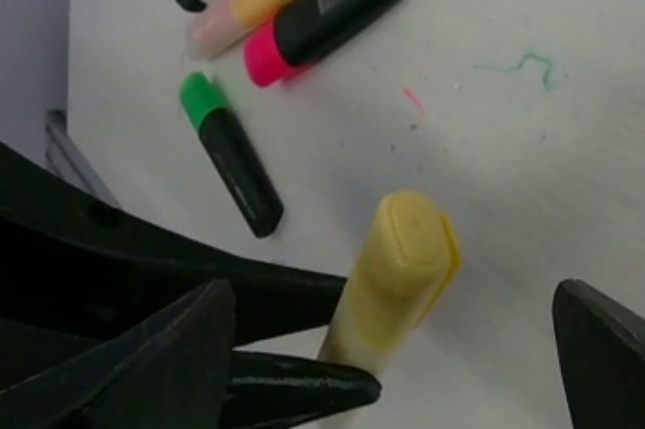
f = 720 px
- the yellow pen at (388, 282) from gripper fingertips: 0.01 m
